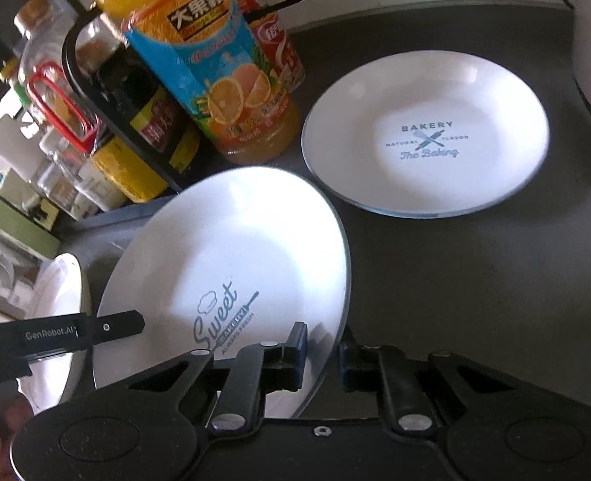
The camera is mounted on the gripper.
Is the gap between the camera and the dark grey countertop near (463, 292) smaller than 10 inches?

Yes.

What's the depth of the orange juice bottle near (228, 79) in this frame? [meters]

About 0.209 meters.

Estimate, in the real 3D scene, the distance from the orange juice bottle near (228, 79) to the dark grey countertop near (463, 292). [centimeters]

About 21.4 centimeters.

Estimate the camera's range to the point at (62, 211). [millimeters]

About 470 millimeters.

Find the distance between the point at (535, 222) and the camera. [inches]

About 6.2 inches.

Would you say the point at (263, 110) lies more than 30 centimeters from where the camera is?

No.

